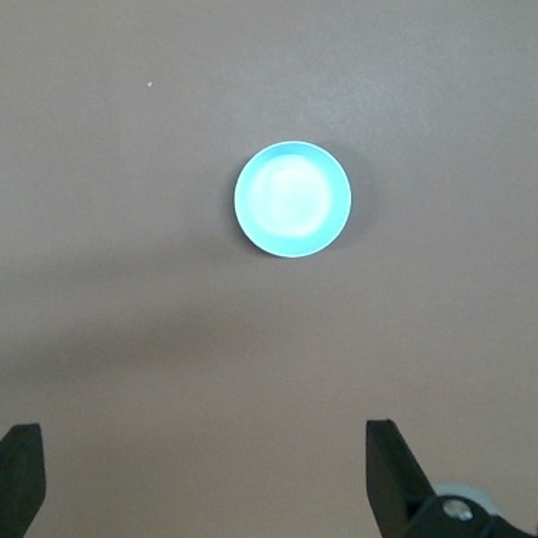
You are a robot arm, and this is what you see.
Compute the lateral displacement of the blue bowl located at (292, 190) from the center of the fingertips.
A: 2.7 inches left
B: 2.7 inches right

B

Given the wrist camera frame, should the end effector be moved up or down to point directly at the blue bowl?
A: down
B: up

B

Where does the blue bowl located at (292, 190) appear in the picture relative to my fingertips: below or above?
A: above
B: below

A

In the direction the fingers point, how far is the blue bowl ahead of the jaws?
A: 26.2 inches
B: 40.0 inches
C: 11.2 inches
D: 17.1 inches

D

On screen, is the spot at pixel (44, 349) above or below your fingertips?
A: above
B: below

A

